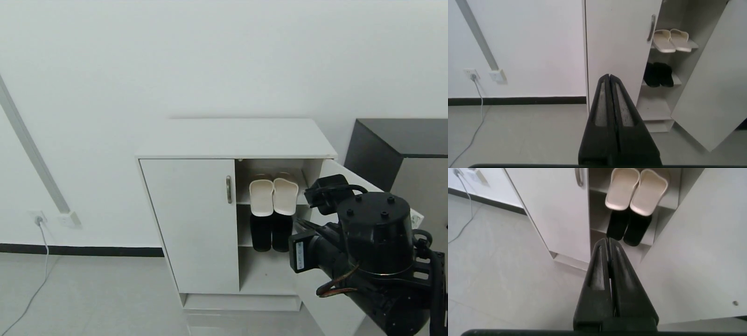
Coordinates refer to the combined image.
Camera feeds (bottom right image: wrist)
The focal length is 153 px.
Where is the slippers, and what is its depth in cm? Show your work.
Pixel: (647, 194)
Edge pixels: (637, 187), (659, 200)
Size in pixels = sqrt((659 - 637)**2 + (200 - 187)**2) = 26 px
Physical size ~ 8.2 cm
Depth = focal length * physical size / size in pixels = 153 * 8.2 / 26 = 48.3 cm
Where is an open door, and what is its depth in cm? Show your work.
Pixel: (695, 252)
Edge pixels: (692, 188), (692, 320)
Size in pixels = 320 - 188 = 132 px
Physical size ~ 33.2 cm
Depth = focal length * physical size / size in pixels = 153 * 33.2 / 132 = 38.5 cm
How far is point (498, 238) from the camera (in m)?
1.169
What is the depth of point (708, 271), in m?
0.327
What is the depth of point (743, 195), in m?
0.243
